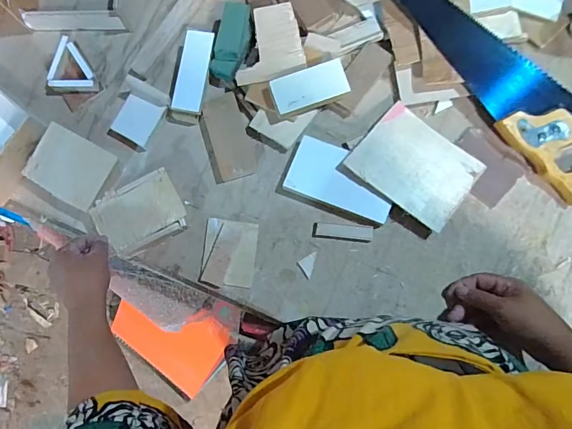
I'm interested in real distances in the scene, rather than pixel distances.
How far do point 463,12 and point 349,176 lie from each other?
0.850 feet

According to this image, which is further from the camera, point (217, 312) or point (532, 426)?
point (217, 312)

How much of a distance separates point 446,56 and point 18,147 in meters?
0.607

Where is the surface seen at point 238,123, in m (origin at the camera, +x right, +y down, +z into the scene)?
(-0.071, -0.130, 0.583)

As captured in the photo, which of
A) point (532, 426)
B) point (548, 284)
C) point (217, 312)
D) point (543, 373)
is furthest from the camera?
point (217, 312)

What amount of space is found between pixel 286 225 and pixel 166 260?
0.178 m

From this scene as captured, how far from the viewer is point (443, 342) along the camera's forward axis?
1.126 ft

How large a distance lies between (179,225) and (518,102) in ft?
1.537

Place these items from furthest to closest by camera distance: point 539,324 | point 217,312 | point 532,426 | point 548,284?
point 217,312 > point 548,284 > point 539,324 > point 532,426

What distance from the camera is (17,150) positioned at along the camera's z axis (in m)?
0.539

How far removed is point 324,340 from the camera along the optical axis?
392mm

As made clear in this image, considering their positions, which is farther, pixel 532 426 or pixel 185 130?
pixel 185 130

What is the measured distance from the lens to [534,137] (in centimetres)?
54.5

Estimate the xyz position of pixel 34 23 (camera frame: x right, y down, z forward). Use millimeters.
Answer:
(-401, -304, 615)

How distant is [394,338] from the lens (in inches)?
13.83

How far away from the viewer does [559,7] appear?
0.596 m

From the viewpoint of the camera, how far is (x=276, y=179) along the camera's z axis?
0.571 m

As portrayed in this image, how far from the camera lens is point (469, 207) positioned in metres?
0.557

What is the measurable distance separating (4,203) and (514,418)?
2.178ft

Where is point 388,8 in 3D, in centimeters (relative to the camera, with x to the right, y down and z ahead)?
(13.7, -28.1, 58.6)

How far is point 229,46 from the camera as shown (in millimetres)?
564

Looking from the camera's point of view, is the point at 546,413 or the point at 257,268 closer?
the point at 546,413

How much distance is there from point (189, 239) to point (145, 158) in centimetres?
14.1
